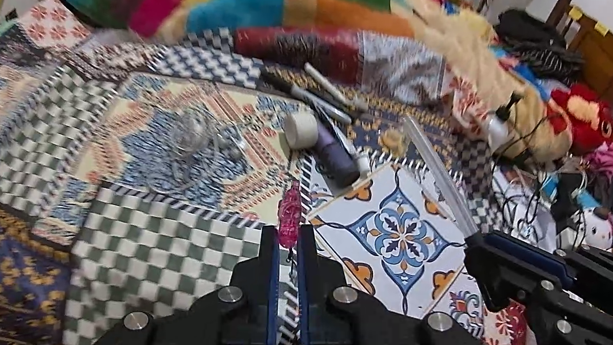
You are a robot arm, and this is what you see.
[request] A laser rangefinder at the camera fires one pulse that strikes both the pen near [451, 187] and the white tape roll near [301, 130]. Does the reflection off the pen near [451, 187] come back later?
A. no
B. yes
[reply] A
[request] Were both items moved onto the same ray from the camera without changing their distances, which would be the occluder, the pen near [451, 187] or the white tape roll near [301, 130]?
A. the white tape roll
B. the pen
[reply] B
